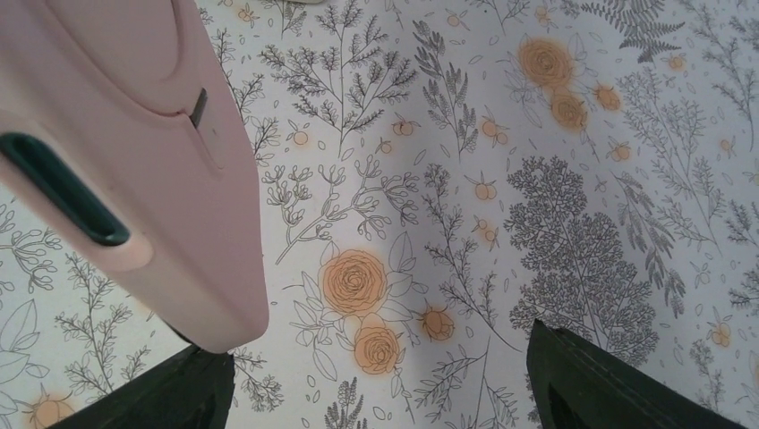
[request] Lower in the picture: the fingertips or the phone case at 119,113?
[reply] the fingertips
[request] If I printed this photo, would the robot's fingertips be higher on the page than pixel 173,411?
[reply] yes
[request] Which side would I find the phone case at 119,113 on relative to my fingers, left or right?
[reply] left
